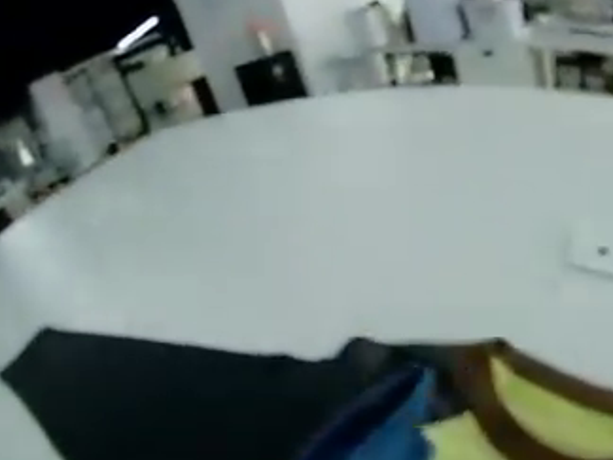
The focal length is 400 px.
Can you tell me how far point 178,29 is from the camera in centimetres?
282.7

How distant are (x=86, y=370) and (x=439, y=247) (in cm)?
32.0

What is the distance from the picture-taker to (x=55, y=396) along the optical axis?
270 mm

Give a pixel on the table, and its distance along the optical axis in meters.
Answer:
[409,182], 0.434 meters

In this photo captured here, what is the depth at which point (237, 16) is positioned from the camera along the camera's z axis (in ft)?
8.136

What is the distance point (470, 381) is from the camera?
0.186 metres

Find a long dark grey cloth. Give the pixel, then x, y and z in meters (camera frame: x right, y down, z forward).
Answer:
(182, 413), at (-0.078, 0.114, 0.222)

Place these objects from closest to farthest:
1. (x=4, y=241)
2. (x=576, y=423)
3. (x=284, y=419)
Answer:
1. (x=576, y=423)
2. (x=284, y=419)
3. (x=4, y=241)

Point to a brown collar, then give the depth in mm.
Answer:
(581, 432), 137 mm

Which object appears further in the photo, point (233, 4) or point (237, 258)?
point (233, 4)

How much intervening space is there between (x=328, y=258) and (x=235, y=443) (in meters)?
0.183

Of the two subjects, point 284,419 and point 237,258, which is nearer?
point 284,419

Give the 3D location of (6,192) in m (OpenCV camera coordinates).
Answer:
(-3.961, -0.734, 4.233)

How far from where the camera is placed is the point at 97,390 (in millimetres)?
263

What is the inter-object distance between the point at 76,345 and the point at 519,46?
2.203 metres

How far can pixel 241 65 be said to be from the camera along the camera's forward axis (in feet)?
8.026

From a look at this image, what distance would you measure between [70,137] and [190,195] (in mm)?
5617

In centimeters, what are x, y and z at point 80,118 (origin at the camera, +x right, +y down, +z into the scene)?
(-326.1, -182.7, 507.9)

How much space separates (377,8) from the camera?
214.4 cm

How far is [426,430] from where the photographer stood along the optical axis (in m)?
0.169
